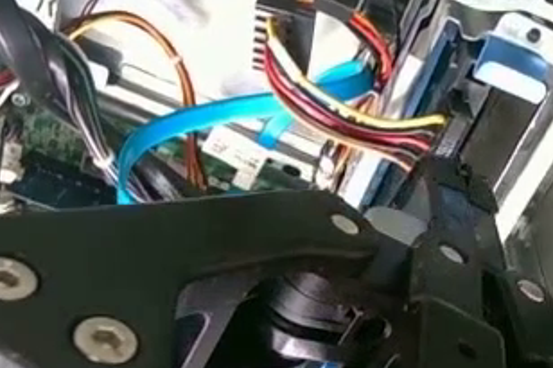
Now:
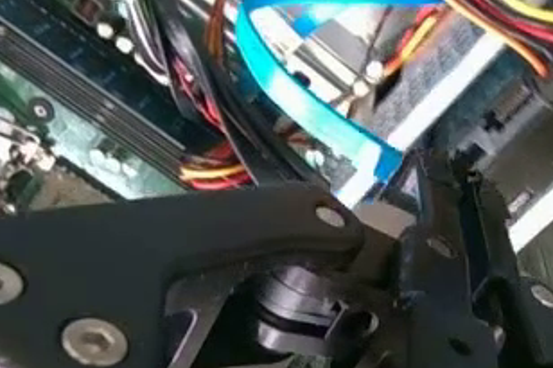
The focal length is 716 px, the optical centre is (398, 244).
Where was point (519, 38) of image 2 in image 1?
[385, 148]
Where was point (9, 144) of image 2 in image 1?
hidden
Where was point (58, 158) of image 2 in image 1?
hidden
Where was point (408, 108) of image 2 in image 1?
hidden
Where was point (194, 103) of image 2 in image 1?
hidden
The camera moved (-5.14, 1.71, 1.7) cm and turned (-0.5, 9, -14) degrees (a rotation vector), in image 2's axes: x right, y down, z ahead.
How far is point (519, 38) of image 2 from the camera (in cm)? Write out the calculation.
In image 1: (385, 148)
Lens distortion: small
Without the rotation = (385, 148) rotated by (0.5, -9, 14) degrees = (297, 126)
Parallax in x = 297 − 519 = -222 px
Pixels from centre = 297 − 398 = -101 px
Depth = (focal length × move right − pixels from centre × move ahead) ÷ parallax = (716 × (-5.14) − (-101) × 1.7) ÷ (-222) = (-3680.24 − (-171.7)) ÷ (-222) = -3508.54 ÷ (-222) = 15.8 cm
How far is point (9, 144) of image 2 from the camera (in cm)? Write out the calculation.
In image 1: hidden, so can't triangulate
Depth by eye ≈ 31.9 cm
